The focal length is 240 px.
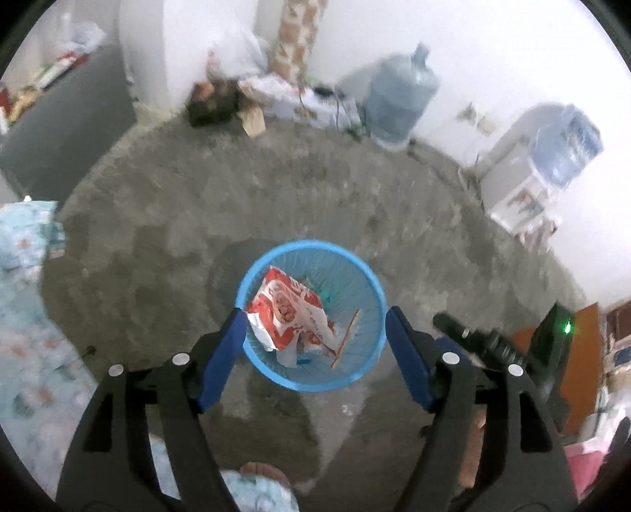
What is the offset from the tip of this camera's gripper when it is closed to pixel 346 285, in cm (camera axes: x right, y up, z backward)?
(5.6, -3.0, -32.4)

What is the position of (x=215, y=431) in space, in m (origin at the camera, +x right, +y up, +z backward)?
(-0.234, -0.413, -0.405)

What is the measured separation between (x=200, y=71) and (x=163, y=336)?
1029mm

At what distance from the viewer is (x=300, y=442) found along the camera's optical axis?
1.445ft

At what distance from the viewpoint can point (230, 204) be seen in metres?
0.66

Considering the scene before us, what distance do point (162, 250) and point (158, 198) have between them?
179 millimetres

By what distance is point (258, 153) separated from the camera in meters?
0.76

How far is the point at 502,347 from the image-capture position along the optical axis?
13.5 cm

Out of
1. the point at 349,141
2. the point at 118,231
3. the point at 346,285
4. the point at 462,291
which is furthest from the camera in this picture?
the point at 349,141

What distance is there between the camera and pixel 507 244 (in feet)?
3.07

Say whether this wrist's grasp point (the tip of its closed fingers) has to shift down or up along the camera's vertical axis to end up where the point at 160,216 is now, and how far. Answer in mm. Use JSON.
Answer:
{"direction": "up", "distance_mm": 135}

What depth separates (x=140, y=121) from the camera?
0.72 meters

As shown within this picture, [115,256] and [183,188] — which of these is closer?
[115,256]

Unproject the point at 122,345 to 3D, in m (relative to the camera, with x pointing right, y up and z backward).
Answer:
(-0.481, -0.233, -0.420)

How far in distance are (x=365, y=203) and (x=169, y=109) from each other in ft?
2.94

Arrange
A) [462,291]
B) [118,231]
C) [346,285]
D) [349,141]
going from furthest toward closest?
[349,141] → [462,291] → [118,231] → [346,285]

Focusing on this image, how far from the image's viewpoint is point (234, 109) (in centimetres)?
75.7

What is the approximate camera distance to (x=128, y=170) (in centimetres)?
61.6

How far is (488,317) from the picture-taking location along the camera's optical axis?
0.72m

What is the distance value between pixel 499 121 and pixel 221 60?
128.6 cm

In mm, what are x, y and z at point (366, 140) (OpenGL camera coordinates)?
(212, 475, -942)

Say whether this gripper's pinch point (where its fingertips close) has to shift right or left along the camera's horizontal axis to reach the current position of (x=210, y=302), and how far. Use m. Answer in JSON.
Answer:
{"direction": "left", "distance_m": 0.254}

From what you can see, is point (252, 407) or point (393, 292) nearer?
point (252, 407)

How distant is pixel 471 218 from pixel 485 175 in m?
0.37

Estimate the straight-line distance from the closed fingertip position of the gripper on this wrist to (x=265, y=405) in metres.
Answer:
0.47

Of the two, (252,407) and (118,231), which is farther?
(118,231)

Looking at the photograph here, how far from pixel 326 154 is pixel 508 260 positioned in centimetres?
95.6
